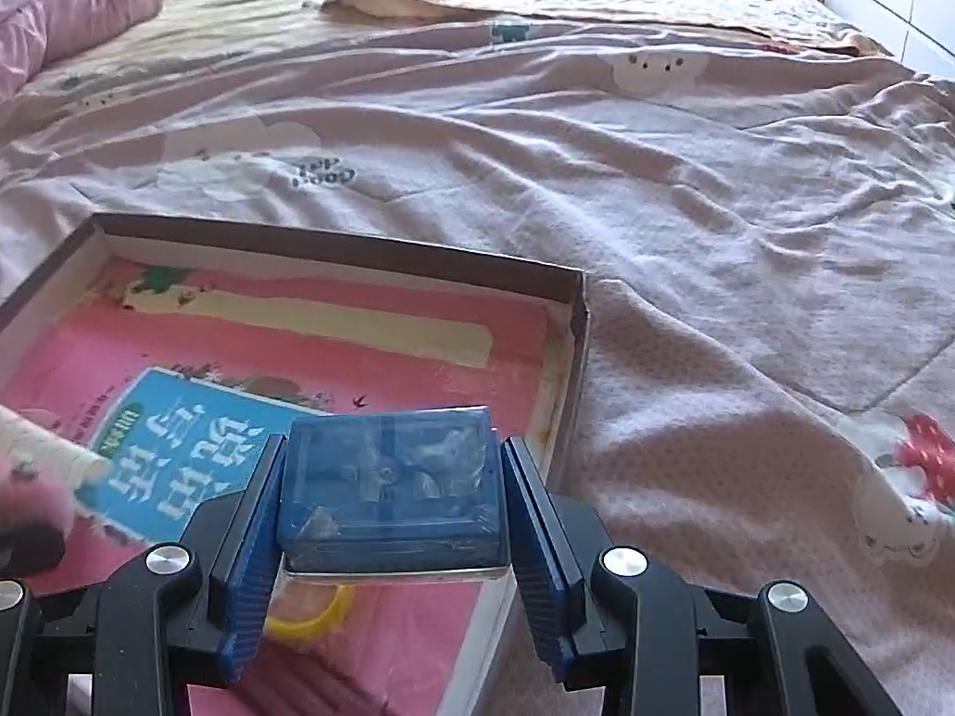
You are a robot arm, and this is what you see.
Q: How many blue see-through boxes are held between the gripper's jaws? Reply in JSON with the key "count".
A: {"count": 1}
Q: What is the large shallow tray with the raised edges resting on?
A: The tray is resting on a pale, patterned bed cover.
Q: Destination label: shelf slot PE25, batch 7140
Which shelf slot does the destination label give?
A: Shelf slot PE25
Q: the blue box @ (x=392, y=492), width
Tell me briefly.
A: It's about 4.1 centimetres across.
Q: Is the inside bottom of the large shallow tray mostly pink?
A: Yes, the inside bottom of the tray is mostly pink.
